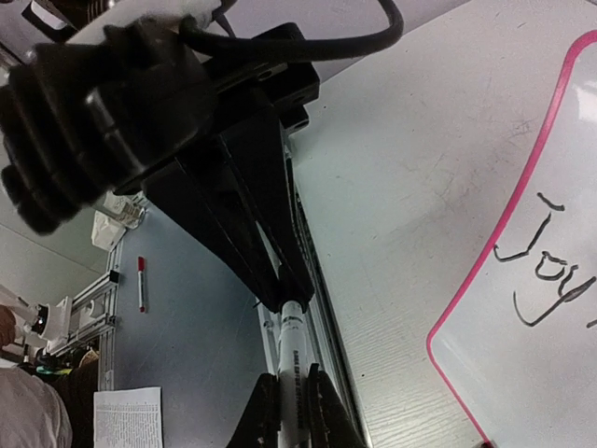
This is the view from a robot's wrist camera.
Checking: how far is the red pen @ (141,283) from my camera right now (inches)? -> approx. 26.0 in
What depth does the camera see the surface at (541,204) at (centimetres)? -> approx. 14.4 cm
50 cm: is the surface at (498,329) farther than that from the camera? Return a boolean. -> false
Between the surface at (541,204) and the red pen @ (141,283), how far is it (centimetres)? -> approx. 71.8 cm
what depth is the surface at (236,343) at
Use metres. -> approx. 0.444 m
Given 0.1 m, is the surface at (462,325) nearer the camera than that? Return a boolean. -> false
